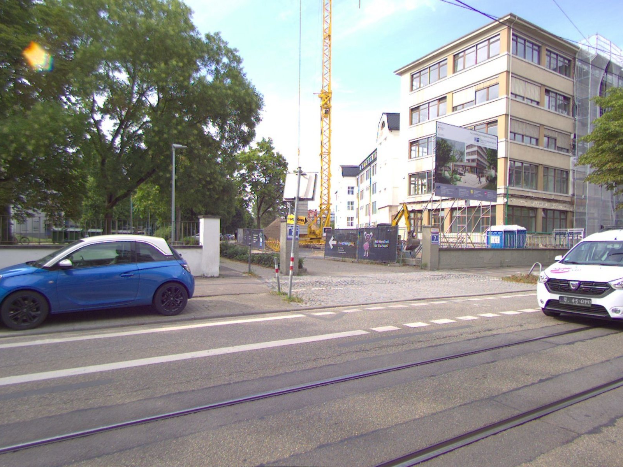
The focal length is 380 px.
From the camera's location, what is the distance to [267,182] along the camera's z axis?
47175 mm

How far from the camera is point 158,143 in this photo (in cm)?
1831

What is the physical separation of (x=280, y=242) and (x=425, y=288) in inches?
205

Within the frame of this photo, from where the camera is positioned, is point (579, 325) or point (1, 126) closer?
point (579, 325)

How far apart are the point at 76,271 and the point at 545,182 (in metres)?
46.2

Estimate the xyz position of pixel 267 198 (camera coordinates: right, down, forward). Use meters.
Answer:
(-5.25, -4.00, 45.21)

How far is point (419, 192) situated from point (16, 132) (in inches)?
1516

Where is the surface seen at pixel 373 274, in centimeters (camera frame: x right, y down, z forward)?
(232, 148, 1448)

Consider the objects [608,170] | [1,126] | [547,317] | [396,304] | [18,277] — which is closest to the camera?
[18,277]

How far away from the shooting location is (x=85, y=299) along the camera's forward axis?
6366 millimetres

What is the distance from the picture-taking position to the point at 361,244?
22259 mm

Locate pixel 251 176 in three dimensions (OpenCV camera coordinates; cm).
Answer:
(-692, -625, 4365)

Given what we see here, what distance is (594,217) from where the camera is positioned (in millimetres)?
42973

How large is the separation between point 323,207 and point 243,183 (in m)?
9.30

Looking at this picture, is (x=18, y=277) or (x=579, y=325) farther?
(x=579, y=325)

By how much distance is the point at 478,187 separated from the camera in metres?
20.9

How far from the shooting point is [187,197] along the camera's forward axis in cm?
2558

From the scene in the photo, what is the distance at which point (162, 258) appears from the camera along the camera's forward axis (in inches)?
283

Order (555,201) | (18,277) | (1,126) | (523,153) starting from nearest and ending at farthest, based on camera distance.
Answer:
1. (18,277)
2. (1,126)
3. (523,153)
4. (555,201)

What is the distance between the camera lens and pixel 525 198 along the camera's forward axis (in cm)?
3873

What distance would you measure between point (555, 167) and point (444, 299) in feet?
137

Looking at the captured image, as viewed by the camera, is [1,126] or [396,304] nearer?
[396,304]

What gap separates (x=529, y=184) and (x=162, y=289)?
45.5 metres
